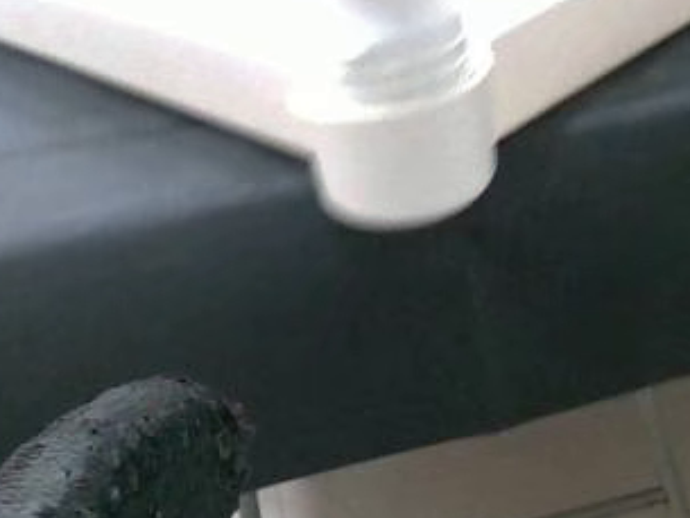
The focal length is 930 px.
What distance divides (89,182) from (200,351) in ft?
0.222

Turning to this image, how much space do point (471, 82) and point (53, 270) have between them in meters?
0.120

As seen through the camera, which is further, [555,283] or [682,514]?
[682,514]

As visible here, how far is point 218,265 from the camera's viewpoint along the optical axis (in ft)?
0.830

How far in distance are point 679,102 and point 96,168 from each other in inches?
6.91

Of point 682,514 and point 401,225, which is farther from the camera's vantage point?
point 682,514

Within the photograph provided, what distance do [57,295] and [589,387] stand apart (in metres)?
0.152

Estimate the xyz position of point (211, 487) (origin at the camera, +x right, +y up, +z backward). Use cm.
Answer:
(-1.3, -2.3, -9.4)

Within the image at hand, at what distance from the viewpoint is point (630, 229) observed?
0.256 m

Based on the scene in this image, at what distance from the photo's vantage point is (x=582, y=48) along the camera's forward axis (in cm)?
27.4

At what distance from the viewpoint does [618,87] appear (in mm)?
267

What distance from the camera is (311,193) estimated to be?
0.832 ft

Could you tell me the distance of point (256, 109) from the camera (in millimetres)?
285

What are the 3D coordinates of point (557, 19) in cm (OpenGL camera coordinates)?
(6.2, 6.9, -26.6)

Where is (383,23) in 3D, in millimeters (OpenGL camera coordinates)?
(10, 58, -234)

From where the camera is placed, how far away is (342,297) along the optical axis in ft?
0.833

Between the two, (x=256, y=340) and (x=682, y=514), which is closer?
(x=256, y=340)

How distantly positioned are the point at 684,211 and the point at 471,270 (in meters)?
0.064

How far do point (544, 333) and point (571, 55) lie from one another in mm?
83

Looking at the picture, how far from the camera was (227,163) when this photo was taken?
27.9cm

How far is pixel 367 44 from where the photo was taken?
0.233 m
